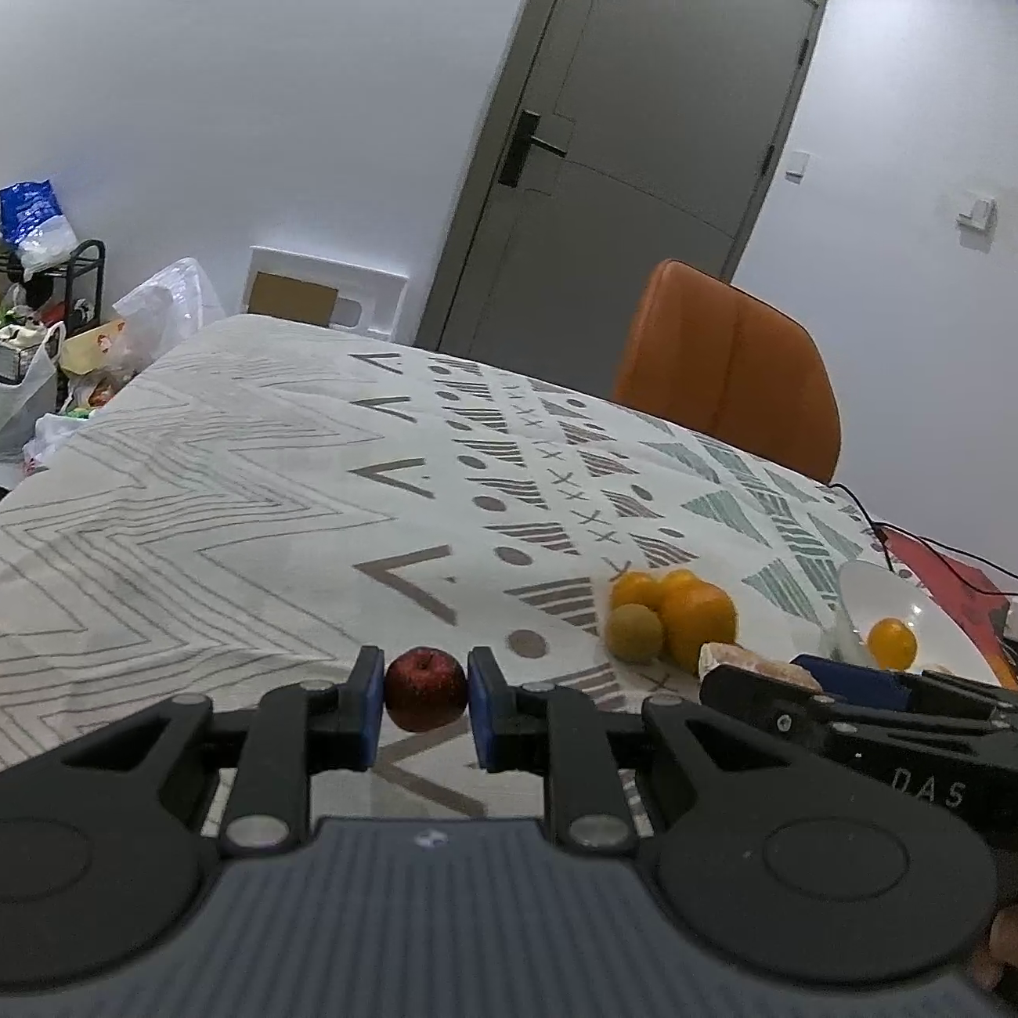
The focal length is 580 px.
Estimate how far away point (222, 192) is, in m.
1.384
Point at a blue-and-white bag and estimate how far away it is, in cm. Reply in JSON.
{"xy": [31, 220], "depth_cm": 120.1}
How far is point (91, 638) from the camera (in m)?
0.172
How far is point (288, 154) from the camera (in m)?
1.342
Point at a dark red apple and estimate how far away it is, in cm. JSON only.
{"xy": [426, 688], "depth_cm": 13.3}
